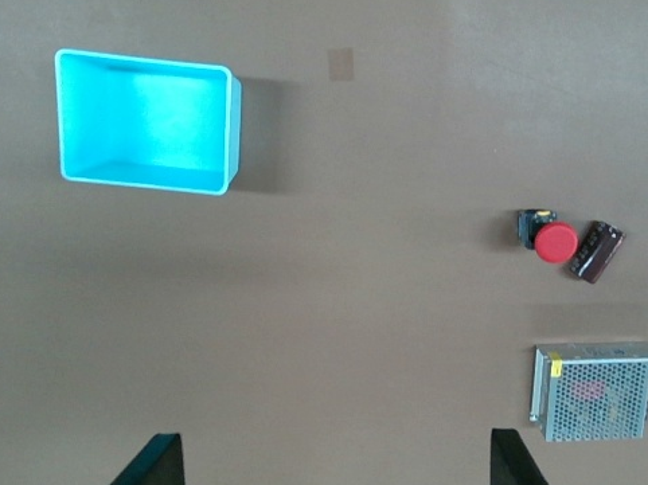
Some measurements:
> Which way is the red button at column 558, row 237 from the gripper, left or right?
right
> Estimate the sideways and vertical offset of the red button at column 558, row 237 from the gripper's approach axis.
177 mm to the right and 44 mm up
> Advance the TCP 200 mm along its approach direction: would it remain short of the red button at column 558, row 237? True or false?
true
